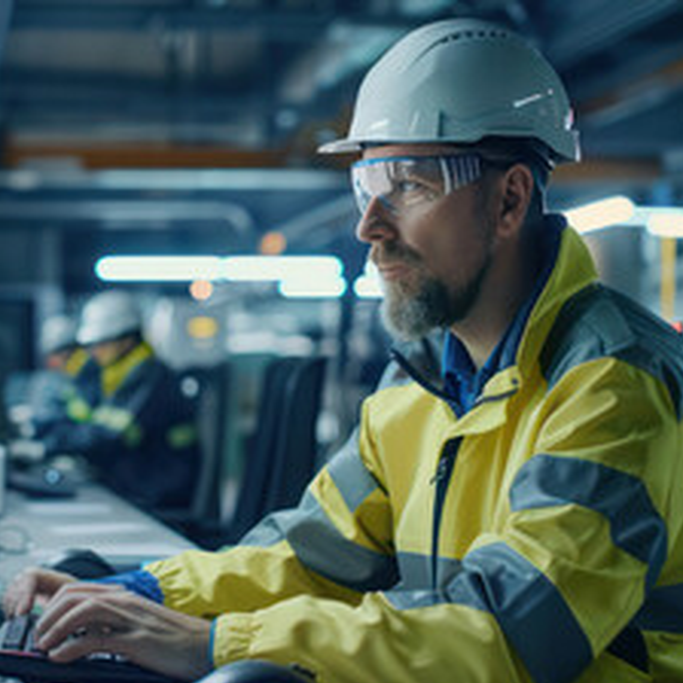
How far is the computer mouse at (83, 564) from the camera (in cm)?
171.0
